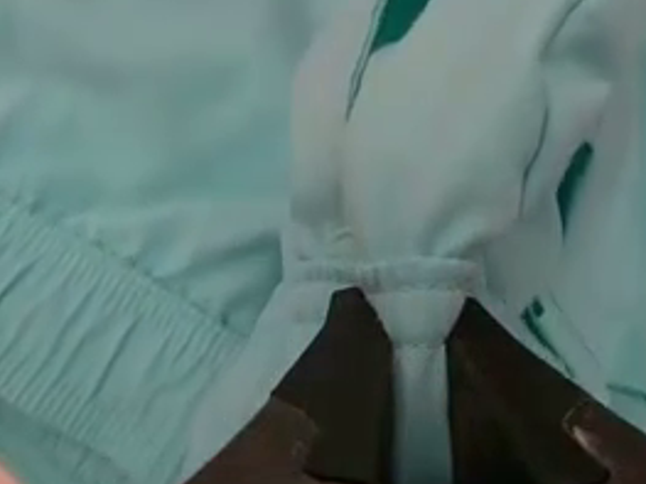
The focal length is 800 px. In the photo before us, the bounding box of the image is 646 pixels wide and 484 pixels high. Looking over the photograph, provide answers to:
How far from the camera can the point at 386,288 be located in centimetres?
10.2

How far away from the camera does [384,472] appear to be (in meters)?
0.062

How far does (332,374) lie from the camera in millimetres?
81

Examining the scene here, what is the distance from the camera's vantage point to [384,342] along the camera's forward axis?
9.0 centimetres

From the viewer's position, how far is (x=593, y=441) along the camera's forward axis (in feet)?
0.218

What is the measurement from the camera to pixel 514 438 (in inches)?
2.64

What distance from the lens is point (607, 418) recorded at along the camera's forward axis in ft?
0.232

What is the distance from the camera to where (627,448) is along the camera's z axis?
66 mm

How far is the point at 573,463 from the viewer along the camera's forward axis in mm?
63
